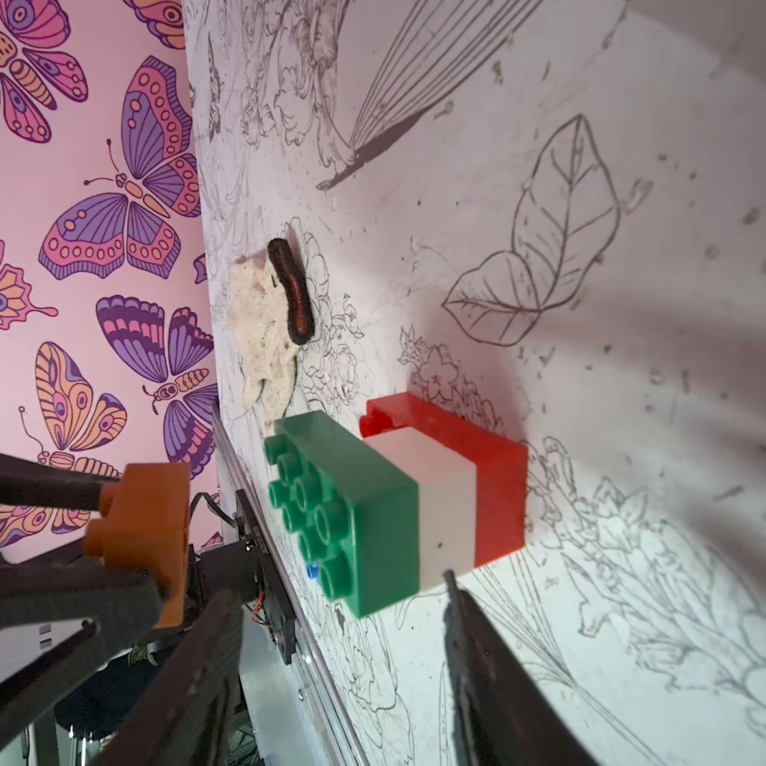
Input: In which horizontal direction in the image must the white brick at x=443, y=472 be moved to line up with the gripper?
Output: left
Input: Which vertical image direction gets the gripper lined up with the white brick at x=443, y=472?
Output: up
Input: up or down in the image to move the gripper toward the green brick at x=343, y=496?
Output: up
